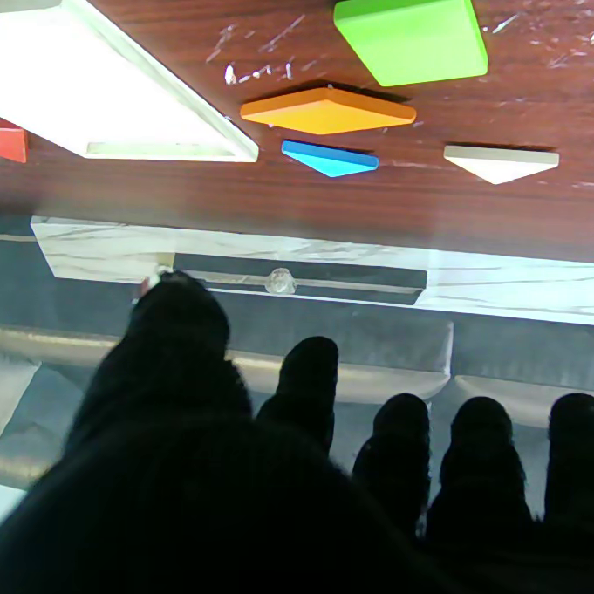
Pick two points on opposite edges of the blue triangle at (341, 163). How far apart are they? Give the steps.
True size ~ 6.0 cm
Endpoints: (285, 154), (373, 169)
Size in pixels = sqrt((373 - 285)**2 + (169 - 154)**2) = 89 px
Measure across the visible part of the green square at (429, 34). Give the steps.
True size ~ 4.8 cm
Endpoints: (354, 49), (478, 25)
Size in pixels = sqrt((478 - 354)**2 + (49 - 25)**2) = 126 px
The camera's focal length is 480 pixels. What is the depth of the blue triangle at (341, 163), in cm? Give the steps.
Distance from the camera = focal length * true size / size in pixels = 480 * 6.0 / 89 = 32.4 cm
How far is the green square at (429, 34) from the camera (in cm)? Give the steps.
Distance from the camera = focal length * true size / size in pixels = 480 * 4.8 / 126 = 18.3 cm
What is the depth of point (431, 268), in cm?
63.3
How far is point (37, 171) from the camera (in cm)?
47.5
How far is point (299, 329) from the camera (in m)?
0.672
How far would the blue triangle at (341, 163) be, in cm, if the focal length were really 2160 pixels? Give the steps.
Distance from the camera = focal length * true size / size in pixels = 2160 * 6.0 / 89 = 145.6 cm
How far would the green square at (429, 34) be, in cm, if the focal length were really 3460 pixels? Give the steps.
Distance from the camera = focal length * true size / size in pixels = 3460 * 4.8 / 126 = 131.8 cm
